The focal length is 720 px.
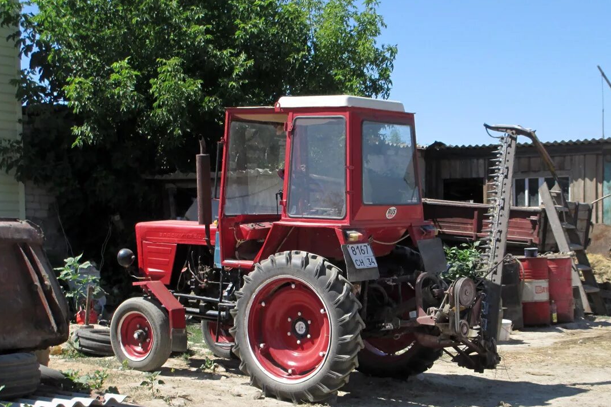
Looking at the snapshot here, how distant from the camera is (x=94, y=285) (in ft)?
34.1

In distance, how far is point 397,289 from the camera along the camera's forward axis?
6844 mm

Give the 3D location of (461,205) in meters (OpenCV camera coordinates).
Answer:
(2.62, 0.03, 12.19)

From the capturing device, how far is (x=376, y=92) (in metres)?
12.9

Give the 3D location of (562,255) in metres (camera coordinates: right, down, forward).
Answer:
(4.04, 0.82, 11.42)

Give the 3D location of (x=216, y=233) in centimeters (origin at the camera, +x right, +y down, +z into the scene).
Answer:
(-90, 31, 727)

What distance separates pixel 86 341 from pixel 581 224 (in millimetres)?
8770

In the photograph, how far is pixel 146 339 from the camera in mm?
7461

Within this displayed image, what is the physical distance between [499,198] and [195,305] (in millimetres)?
3988

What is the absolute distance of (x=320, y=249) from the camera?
21.7ft

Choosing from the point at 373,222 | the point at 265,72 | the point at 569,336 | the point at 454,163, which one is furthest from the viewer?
the point at 454,163

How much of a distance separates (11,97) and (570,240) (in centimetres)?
961

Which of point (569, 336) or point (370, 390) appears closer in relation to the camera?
point (370, 390)

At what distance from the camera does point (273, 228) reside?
654cm

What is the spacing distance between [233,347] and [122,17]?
7076 mm

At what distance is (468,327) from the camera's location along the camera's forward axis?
20.7ft

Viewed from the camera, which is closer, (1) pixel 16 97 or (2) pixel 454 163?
(1) pixel 16 97

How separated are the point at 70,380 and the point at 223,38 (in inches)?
313

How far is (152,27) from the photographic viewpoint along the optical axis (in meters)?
11.5

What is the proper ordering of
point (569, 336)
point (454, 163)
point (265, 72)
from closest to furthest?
point (569, 336), point (265, 72), point (454, 163)

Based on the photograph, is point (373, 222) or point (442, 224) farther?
point (442, 224)

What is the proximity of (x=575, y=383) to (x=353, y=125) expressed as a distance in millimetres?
3452

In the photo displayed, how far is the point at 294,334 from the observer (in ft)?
21.2
